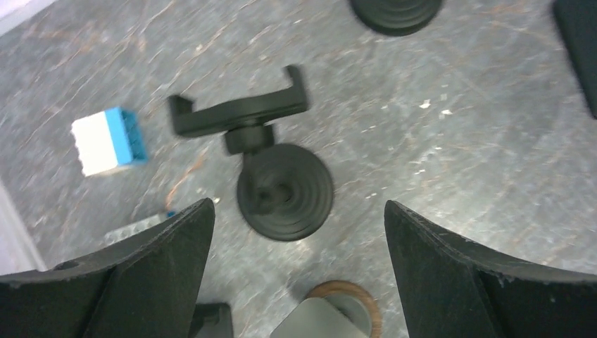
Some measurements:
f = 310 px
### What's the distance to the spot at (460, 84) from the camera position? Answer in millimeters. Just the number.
346

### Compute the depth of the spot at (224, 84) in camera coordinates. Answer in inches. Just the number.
14.4

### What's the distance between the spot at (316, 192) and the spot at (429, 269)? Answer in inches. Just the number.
9.6

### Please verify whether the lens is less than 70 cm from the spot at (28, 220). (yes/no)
yes

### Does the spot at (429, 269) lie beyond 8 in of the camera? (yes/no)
no

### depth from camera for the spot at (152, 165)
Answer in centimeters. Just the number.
36.9

